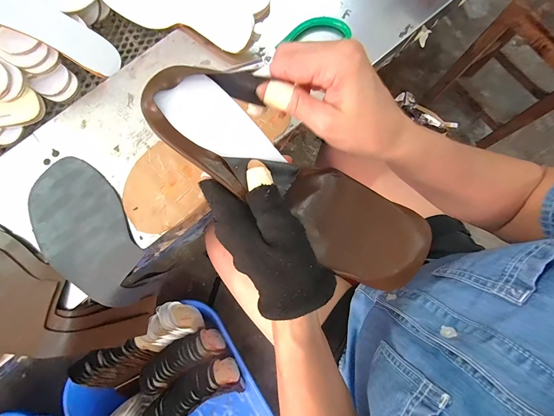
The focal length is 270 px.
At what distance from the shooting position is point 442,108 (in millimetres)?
1126

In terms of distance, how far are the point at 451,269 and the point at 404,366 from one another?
9.8 cm

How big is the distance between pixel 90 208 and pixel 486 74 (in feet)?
5.371

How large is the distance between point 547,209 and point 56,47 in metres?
0.584

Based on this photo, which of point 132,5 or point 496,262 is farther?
point 132,5

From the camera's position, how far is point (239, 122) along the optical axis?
0.194 metres

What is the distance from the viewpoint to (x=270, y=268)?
0.184m

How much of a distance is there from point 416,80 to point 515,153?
505 mm

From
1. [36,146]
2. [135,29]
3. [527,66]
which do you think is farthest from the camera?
[527,66]

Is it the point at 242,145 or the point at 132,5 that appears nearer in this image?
the point at 242,145

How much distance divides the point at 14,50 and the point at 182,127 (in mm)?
358

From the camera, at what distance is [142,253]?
34.8 centimetres

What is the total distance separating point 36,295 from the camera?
1.071 feet

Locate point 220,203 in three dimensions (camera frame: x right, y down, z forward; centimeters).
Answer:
(-4.0, -0.3, 19.1)

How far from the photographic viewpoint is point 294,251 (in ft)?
0.595

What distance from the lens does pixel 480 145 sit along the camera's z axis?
3.211 feet

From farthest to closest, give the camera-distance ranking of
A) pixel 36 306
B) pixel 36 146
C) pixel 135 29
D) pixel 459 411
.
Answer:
pixel 135 29 → pixel 36 146 → pixel 36 306 → pixel 459 411

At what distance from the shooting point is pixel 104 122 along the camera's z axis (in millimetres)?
381

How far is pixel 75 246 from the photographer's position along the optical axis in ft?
1.106

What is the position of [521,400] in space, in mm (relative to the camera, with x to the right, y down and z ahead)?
(145, 114, 160)

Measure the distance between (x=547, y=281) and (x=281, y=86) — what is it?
0.736 feet

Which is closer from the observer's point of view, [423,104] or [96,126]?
[96,126]

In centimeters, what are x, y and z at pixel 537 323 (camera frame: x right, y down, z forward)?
(16.7, 7.4, 17.4)
